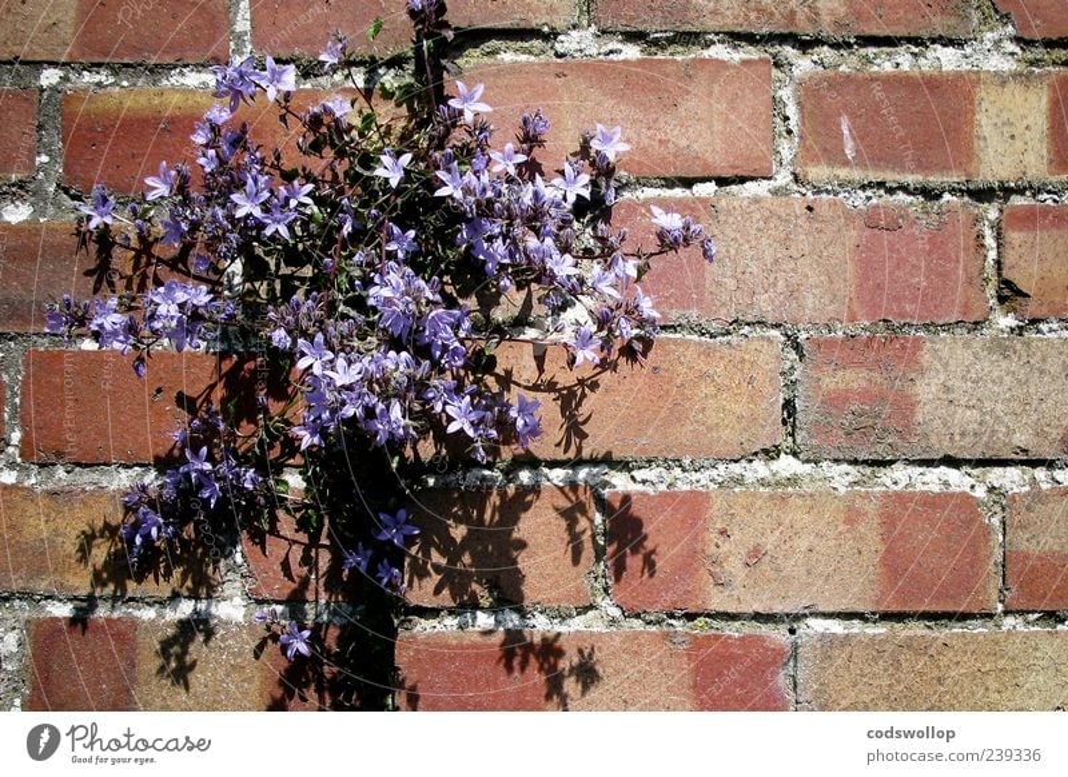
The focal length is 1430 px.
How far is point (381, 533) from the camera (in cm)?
78.4
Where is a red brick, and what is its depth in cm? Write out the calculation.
Pixel: (592, 670)
Opposite edges: (399, 668), (781, 673)
Size in the image = sqrt((781 - 399)^2 + (673 - 668)^2) = 382 px
Actual size ≈ 21.3 cm
Distance = focal length * actual size / size in the image = 1430 * 21.3 / 382 = 79.7 cm
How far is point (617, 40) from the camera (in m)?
0.801
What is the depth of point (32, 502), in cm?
80.0
